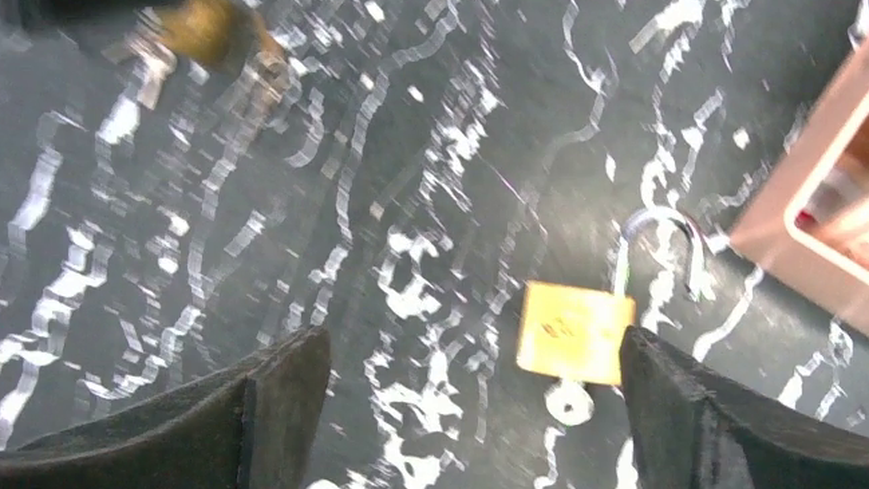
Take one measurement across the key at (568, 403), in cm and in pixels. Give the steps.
Real size ~ 2.2 cm
Opposite edges: (556, 383), (582, 424)
Apparent size = sqrt((582 - 556)**2 + (424 - 383)**2) = 49 px
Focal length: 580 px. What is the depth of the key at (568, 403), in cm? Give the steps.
Distance = focal length * real size / apparent size = 580 * 2.2 / 49 = 26.0 cm
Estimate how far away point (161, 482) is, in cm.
7.3
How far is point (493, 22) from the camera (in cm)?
28.3
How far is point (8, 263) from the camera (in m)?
0.33
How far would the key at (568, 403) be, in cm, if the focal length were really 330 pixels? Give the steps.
Distance = focal length * real size / apparent size = 330 * 2.2 / 49 = 14.8 cm
